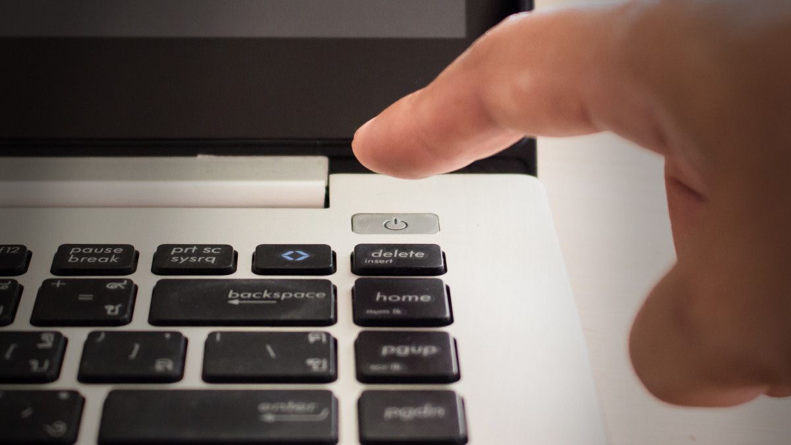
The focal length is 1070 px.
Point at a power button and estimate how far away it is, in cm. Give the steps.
Location: (395, 223)
Endpoints: (351, 223), (439, 223)
Size in the image = 439 - 351 = 88 px
Real size ≈ 1.5 cm
Distance = focal length * real size / size in the image = 1070 * 1.5 / 88 = 18.2 cm
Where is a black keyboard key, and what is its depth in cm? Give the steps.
Location: (220, 416)
Endpoints: (101, 418), (336, 416)
Size in the image = sqrt((336 - 101)^2 + (418 - 416)^2) = 235 px
Real size ≈ 3.4 cm
Distance = focal length * real size / size in the image = 1070 * 3.4 / 235 = 15.5 cm
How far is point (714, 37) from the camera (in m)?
0.137
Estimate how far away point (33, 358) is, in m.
0.160
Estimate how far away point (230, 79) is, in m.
0.198
